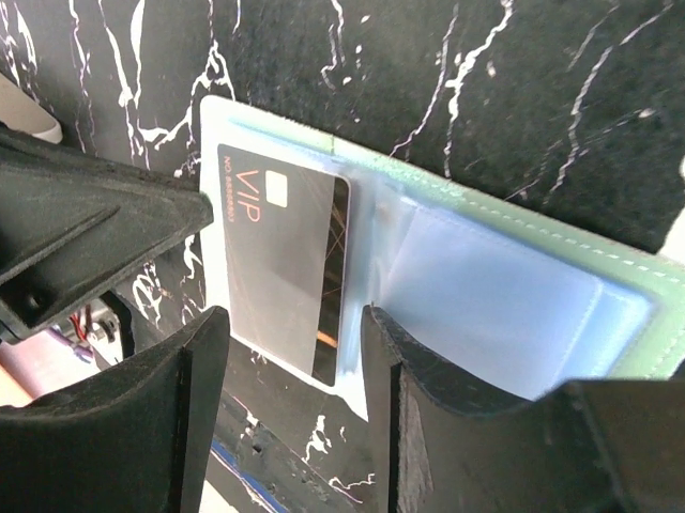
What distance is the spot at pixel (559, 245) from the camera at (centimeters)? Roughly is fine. Roughly 11 cm.
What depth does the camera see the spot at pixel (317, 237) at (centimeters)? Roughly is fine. Around 15 cm.
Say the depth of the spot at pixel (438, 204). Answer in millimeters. It's about 129 mm away.
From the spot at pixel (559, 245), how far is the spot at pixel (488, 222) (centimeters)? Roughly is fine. Straight line: 2 cm.
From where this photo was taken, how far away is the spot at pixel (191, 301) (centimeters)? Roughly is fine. I'd say 24 cm.
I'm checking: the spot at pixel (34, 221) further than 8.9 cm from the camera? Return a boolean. True
